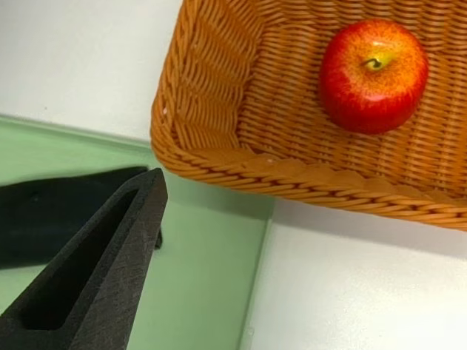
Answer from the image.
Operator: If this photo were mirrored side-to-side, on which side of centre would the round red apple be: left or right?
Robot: Left.
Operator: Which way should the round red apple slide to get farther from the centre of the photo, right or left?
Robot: Right.
